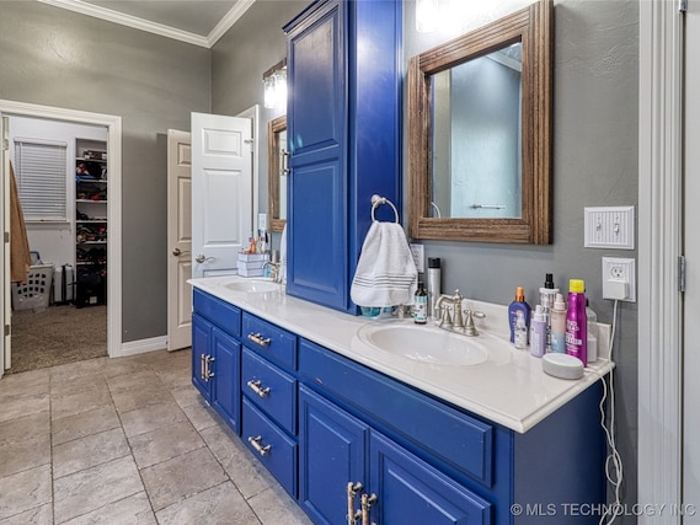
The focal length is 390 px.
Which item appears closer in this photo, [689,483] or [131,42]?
[689,483]

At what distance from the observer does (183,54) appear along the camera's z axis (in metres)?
3.66

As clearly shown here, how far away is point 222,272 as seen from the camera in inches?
125

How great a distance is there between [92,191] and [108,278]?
3456 mm

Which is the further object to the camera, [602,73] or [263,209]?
[263,209]

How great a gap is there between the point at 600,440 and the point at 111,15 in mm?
4365

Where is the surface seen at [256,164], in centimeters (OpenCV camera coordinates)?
(-74, -78, 304)

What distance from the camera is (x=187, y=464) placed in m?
1.91

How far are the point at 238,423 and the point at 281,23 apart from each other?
2.57 metres

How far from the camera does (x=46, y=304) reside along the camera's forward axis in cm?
533

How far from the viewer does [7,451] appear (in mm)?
1991

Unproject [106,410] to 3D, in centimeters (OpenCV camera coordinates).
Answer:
(-157, 95, 246)

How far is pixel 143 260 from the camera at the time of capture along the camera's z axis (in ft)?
11.6

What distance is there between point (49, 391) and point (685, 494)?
347 centimetres

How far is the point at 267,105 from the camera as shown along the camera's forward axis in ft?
8.96

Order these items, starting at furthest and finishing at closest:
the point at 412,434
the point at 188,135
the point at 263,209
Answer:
the point at 188,135, the point at 263,209, the point at 412,434

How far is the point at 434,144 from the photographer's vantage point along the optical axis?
1628mm

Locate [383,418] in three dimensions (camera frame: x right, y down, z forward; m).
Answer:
(0.09, 0.44, 1.09)

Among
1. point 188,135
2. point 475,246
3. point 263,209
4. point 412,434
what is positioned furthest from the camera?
point 188,135

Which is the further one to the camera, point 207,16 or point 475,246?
point 207,16

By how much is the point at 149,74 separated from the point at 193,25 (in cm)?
60

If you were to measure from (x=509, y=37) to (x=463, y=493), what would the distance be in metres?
1.39

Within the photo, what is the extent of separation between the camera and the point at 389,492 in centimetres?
108
